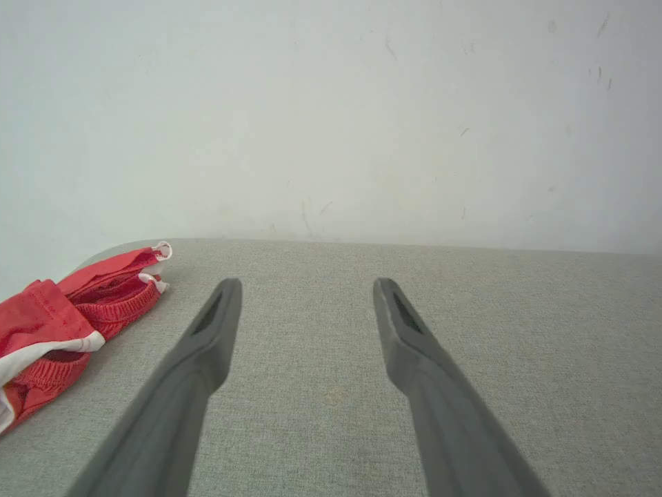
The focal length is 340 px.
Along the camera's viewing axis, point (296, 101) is 499 millimetres out.
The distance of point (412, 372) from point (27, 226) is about 851 millimetres.
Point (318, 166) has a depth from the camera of 548 millimetres.
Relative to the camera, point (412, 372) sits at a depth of 75 millimetres.
